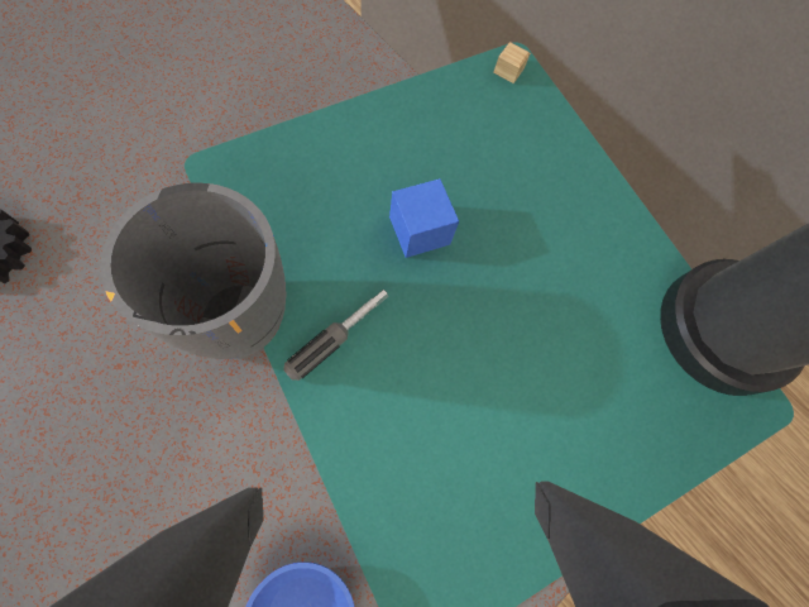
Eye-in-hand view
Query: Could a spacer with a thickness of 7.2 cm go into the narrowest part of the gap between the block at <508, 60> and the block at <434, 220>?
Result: Yes.
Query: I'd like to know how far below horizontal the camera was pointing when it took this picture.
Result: 70°.
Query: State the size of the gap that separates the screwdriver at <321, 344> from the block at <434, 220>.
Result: 3.0 cm.
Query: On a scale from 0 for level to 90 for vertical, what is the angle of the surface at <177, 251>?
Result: 84°.
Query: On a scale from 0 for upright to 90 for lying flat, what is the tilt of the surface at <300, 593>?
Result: 90°.
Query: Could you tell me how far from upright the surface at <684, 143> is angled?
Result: 0°.
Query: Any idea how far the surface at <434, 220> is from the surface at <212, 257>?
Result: 13.3 cm.
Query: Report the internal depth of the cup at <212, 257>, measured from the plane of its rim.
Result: 9.0 cm.
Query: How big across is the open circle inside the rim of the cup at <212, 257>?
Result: 6.6 cm.
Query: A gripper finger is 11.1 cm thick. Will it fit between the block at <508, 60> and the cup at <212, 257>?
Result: Yes.
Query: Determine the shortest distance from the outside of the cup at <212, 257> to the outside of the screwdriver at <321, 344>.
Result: 1.5 cm.
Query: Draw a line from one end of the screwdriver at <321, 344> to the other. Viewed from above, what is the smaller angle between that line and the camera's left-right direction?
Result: 43°.
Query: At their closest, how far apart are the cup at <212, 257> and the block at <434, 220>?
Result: 8.0 cm.
